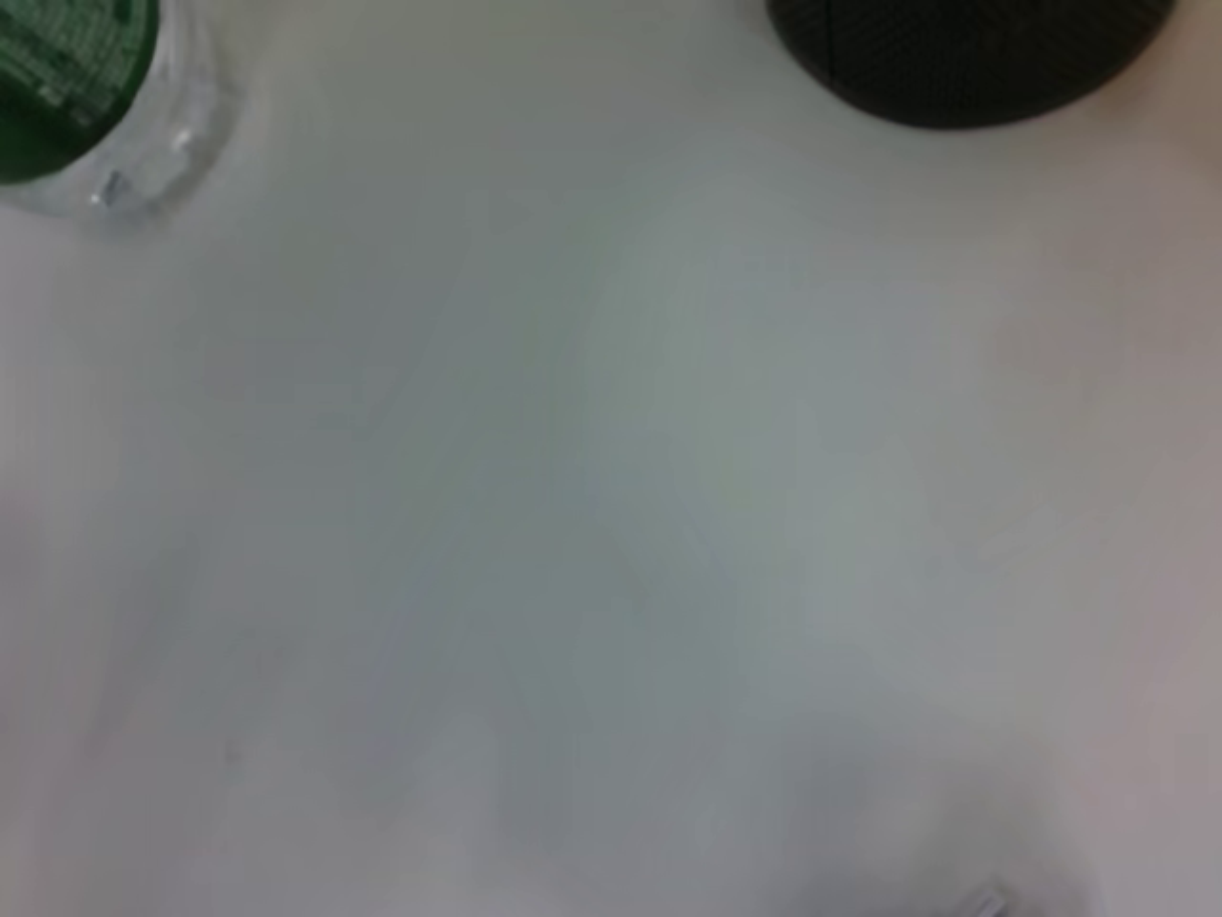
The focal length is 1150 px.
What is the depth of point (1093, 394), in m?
0.201
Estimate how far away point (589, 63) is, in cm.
23.3
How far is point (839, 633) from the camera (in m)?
0.203
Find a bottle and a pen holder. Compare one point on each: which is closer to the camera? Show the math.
Bottle: at (77, 85), depth ≈ 21.1 cm
Pen holder: at (974, 48), depth ≈ 18.8 cm
Depths: 18.8 < 21.1
Closer to the camera: pen holder
